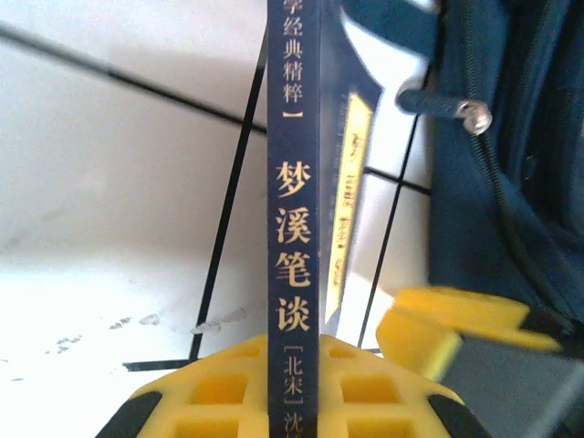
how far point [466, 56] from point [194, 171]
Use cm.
approximately 14.5cm
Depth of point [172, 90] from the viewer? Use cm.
approximately 12.6cm
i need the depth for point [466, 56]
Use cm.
approximately 17.7cm
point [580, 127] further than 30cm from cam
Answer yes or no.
no
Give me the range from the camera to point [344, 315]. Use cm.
approximately 19.4cm
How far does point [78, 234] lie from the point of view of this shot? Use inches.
approximately 4.6in
